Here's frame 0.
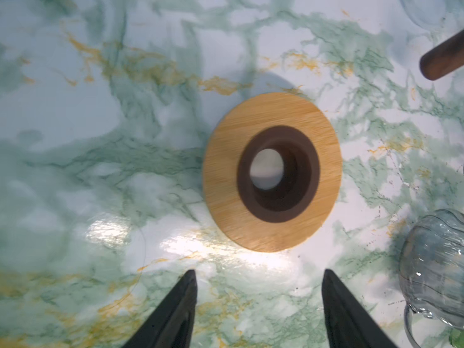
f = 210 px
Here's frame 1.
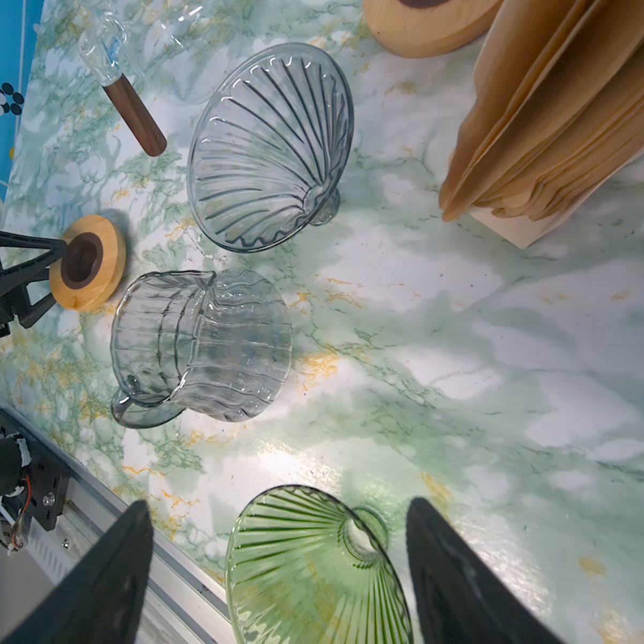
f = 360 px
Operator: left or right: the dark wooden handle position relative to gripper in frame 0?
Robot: right
